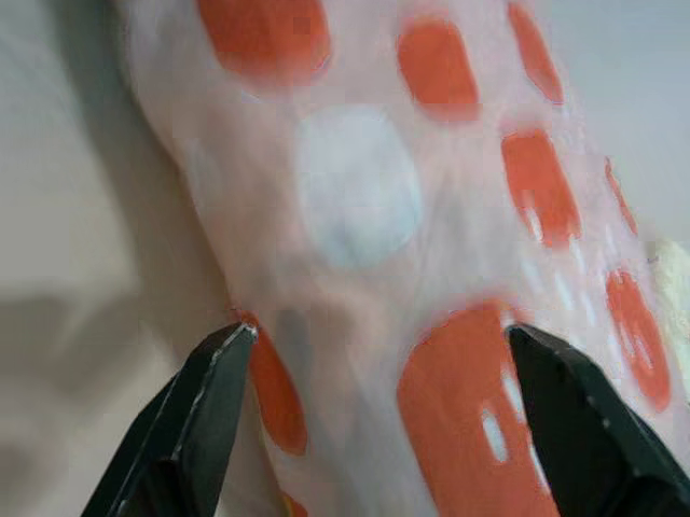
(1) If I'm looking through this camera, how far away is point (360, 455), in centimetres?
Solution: 14.3 centimetres.
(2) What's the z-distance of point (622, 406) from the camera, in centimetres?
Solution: I'd estimate 7.6 centimetres.
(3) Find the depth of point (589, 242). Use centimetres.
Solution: It's roughly 18.0 centimetres from the lens.
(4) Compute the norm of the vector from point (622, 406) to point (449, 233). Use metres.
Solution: 0.083 metres or so.
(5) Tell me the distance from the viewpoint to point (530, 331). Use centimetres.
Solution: 10.4 centimetres or so.
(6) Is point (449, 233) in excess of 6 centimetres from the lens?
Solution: yes
